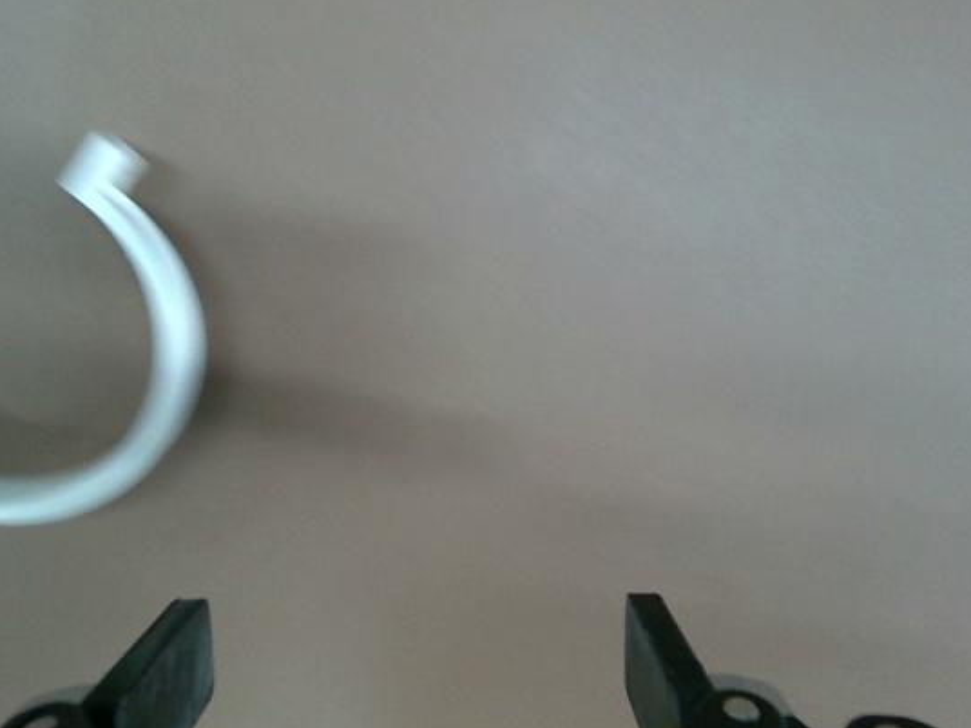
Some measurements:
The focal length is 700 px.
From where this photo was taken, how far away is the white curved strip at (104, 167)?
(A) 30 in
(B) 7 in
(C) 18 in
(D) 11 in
(D)
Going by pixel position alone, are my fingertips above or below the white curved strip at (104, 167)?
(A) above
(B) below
(B)
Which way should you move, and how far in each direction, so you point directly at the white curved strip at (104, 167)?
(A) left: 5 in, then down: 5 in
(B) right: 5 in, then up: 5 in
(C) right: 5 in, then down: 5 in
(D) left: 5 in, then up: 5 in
(D)
